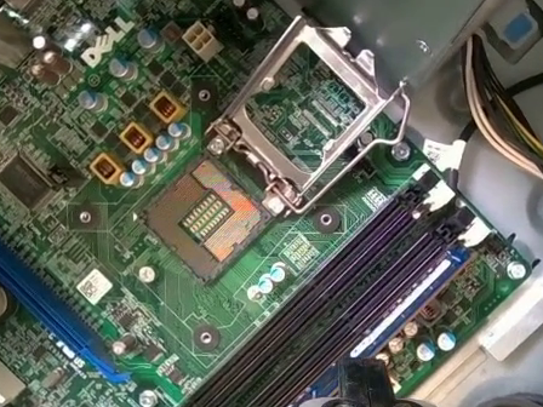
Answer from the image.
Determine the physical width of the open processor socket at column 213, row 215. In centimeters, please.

Probably around 4.0 cm.

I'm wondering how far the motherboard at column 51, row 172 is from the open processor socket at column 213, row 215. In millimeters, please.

Looks like 69 mm.

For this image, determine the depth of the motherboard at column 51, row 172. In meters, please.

About 0.200 m.

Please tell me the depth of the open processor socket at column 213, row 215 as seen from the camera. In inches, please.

8.2 in or so.

